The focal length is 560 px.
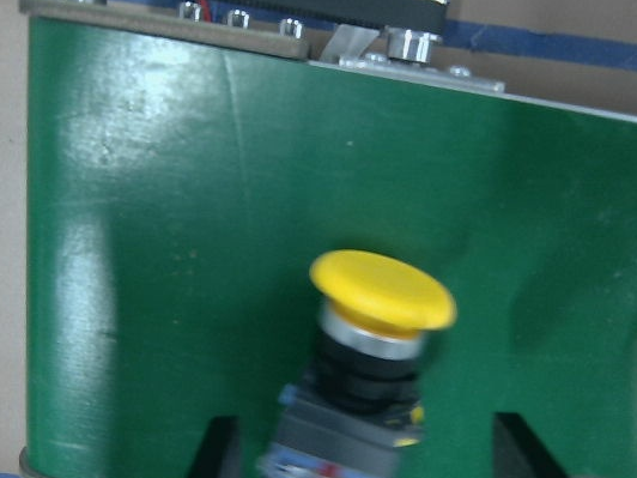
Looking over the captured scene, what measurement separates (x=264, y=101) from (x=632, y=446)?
6.38 inches

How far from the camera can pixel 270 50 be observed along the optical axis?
0.489 ft

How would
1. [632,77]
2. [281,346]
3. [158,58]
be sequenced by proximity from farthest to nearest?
[632,77] > [281,346] > [158,58]

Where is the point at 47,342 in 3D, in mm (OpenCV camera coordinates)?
(-87, 33, 177)

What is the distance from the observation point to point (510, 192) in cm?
15.8

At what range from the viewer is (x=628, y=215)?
160 millimetres

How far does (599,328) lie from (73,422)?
171mm

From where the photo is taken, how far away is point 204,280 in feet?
0.553

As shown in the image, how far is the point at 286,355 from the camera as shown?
175mm

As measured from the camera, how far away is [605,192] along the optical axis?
0.158 meters

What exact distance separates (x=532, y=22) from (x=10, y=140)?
0.217 metres

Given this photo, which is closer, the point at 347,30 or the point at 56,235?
the point at 56,235

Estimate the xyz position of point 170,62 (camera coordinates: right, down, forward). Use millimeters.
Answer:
(-40, -48, 151)

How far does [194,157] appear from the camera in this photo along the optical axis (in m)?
0.158

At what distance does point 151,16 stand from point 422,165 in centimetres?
8.4

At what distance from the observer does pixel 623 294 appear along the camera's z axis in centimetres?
16.7

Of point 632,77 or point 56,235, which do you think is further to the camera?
point 632,77

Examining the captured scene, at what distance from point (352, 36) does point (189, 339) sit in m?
0.118

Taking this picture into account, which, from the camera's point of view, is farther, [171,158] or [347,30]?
[347,30]

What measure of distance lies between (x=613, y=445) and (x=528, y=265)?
7.1 centimetres

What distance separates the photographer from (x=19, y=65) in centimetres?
22.4

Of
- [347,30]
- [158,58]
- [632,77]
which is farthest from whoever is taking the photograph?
[632,77]

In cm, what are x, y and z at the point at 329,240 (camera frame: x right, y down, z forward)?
(0.3, 0.0, 16.4)
